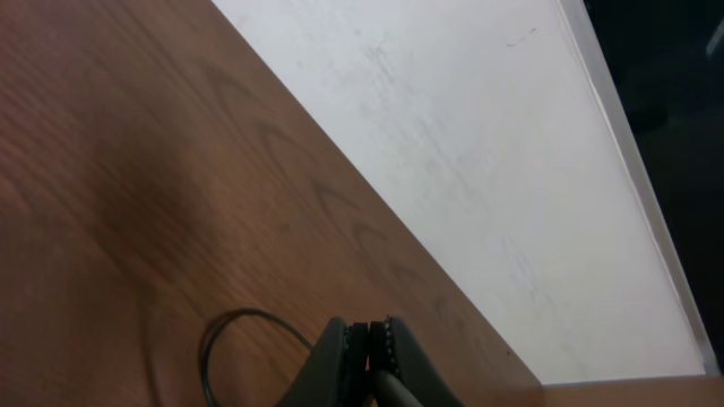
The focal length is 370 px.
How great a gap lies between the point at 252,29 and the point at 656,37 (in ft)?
1.703

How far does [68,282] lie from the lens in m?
0.270

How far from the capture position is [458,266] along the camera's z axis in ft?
2.425

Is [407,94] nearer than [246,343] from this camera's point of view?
No

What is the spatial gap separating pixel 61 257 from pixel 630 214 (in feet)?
2.367

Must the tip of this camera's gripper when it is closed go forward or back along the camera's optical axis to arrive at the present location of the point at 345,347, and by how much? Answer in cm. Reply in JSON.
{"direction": "back", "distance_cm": 1.8}

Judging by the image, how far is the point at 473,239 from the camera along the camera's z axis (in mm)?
681

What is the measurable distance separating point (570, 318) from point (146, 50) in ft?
2.891

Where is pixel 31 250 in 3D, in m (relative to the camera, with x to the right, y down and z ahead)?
(-0.239, 0.032, 0.260)

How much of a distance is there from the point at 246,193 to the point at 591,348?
33.63 inches

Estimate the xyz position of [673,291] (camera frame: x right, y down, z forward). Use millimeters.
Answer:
(572, 160, 673)

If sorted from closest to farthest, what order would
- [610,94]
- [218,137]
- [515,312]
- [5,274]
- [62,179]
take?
[5,274], [62,179], [218,137], [610,94], [515,312]

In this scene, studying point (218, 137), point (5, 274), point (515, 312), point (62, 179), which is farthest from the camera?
point (515, 312)

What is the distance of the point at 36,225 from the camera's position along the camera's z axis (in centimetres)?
26.6

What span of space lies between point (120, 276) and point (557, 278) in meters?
0.709

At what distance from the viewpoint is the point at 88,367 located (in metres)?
0.264

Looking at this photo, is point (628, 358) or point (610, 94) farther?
point (628, 358)

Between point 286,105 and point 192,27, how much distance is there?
0.492ft

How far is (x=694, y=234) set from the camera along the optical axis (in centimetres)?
63.4

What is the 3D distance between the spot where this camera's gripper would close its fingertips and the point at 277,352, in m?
0.336

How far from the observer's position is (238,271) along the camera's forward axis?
15.15 inches

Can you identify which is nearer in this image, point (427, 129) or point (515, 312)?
point (427, 129)

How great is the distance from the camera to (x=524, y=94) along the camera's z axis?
486mm

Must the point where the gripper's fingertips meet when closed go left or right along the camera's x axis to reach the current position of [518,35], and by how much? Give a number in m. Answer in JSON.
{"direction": "right", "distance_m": 0.187}

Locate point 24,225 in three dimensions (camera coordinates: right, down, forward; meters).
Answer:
(-0.245, 0.015, 0.261)

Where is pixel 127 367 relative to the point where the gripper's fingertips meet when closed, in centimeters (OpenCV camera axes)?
(-18.4, 9.3, 18.7)

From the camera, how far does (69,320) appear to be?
26.4cm
